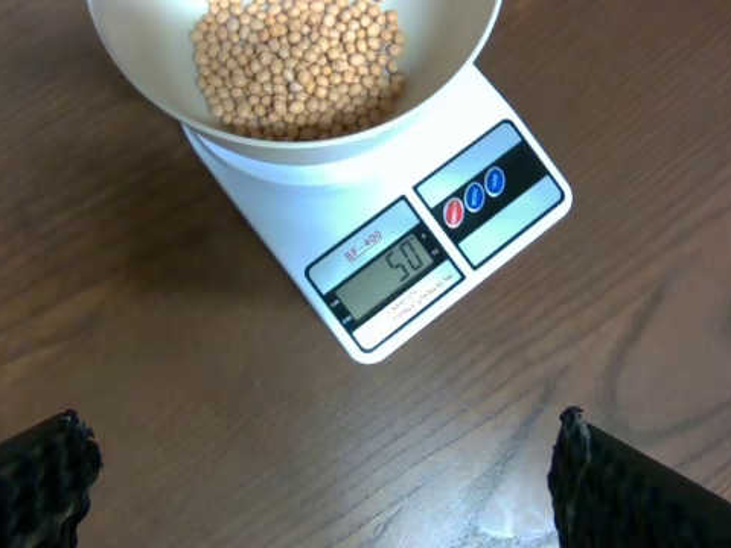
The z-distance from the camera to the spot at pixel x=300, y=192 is 257 millimetres.
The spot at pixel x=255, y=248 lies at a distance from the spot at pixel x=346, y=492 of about 138 millimetres.
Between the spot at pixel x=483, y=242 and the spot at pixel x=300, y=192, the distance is 101 millimetres.
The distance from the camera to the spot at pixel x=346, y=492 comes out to 256 millimetres.
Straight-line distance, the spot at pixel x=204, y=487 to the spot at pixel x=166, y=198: 158 millimetres.
